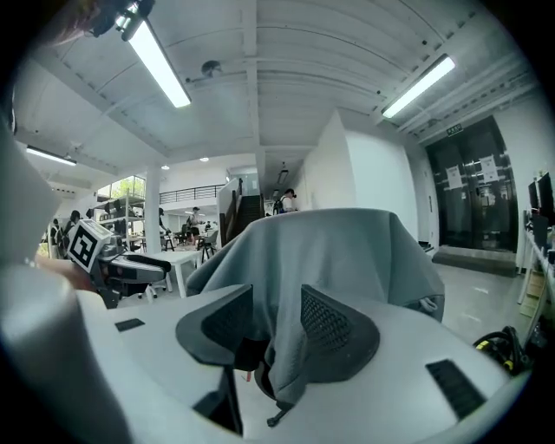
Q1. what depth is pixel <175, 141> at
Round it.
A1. 205 centimetres or so.

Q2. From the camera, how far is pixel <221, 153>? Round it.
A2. About 244 centimetres from the camera.

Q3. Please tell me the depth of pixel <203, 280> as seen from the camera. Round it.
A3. Approximately 27 centimetres.

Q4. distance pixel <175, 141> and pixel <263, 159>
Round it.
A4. Around 201 centimetres.

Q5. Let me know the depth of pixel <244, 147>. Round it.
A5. Maybe 248 centimetres.

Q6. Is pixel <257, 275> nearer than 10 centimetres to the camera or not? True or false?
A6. false

